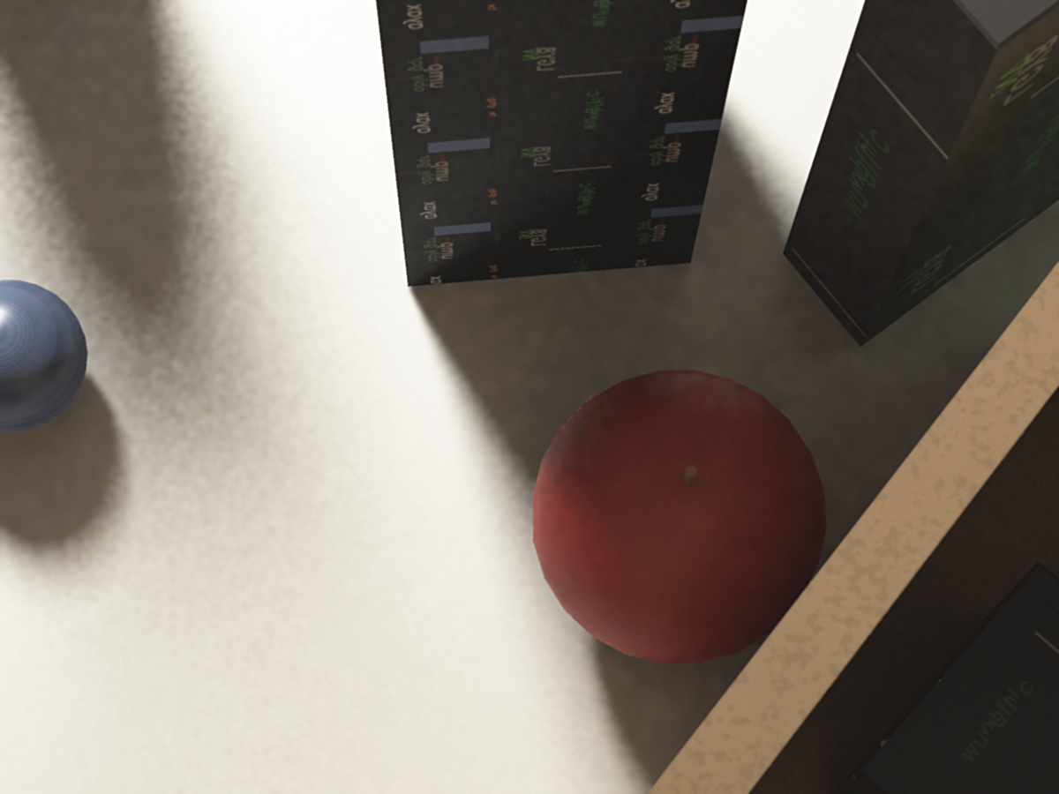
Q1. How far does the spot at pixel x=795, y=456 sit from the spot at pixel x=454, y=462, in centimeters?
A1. about 10.2 centimetres

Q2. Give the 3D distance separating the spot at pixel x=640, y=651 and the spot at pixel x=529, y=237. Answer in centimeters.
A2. about 11.4 centimetres

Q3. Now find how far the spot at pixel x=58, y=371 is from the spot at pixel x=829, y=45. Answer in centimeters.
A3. about 23.4 centimetres

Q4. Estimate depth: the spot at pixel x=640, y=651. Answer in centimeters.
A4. about 60.4 centimetres

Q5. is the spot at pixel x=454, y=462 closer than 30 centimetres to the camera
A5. no

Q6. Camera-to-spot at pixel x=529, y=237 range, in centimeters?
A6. about 64.1 centimetres

